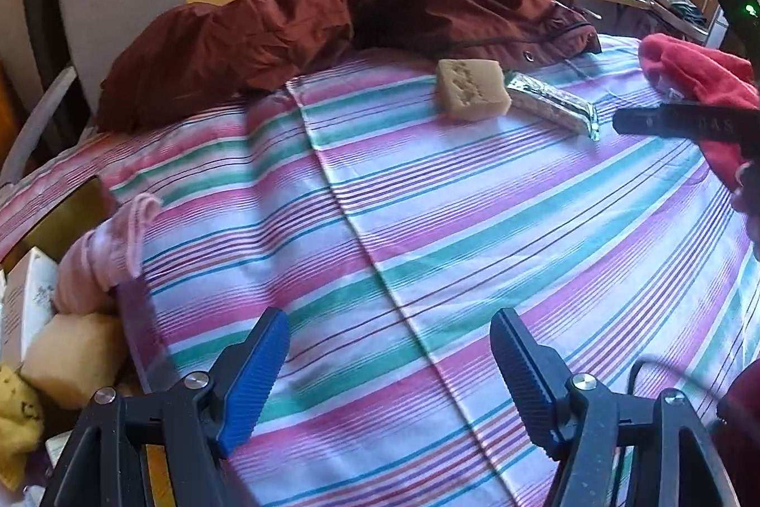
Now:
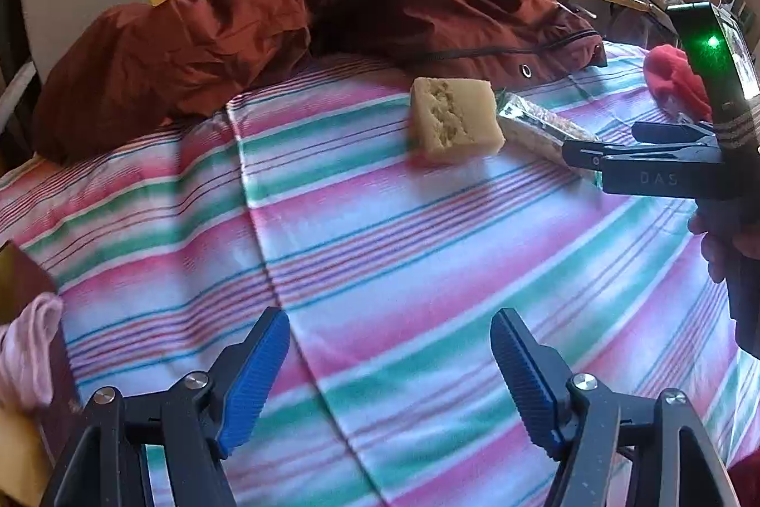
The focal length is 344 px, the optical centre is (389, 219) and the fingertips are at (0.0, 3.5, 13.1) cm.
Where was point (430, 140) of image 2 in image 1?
[454, 101]
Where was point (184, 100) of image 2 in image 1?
[252, 77]
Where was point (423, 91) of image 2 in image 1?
[446, 68]
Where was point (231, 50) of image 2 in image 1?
[293, 38]
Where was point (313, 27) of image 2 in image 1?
[354, 24]
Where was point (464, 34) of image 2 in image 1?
[476, 28]
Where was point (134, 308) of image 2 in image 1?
[213, 227]
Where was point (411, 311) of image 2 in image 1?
[446, 217]
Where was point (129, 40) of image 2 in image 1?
[211, 24]
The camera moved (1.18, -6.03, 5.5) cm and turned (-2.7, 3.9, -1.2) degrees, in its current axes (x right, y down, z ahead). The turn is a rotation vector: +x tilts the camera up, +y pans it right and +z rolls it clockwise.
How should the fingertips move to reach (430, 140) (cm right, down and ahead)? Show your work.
Match in image 1: (454, 101)
Lens distortion: too large to triangulate
Depth: about 22.1 cm
Right of the camera = (x - centre x) * depth / focal length = (430 - 389) * 22.1 / 344 = 2.6 cm
Down from the camera = (y - centre y) * depth / focal length = (140 - 219) * 22.1 / 344 = -5.1 cm
From the fingertips = (right, down, depth) - fingertips = (2.6, -5.1, 22.1) - (0.0, 3.5, 13.1) = (2.6, -8.6, 9.0) cm
Is that point where the fingertips would close? no
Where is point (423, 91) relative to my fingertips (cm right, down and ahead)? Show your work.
Match in image 1: (446, 68)
Lens distortion: too large to triangulate
Depth: about 23.7 cm
Right of the camera: about 2.5 cm
Down from the camera: about -9.3 cm
From the fingertips = (right, down, depth) - fingertips = (2.5, -9.3, 23.7) - (0.0, 3.5, 13.1) = (2.5, -12.8, 10.6) cm
Is that point where the fingertips would close? no
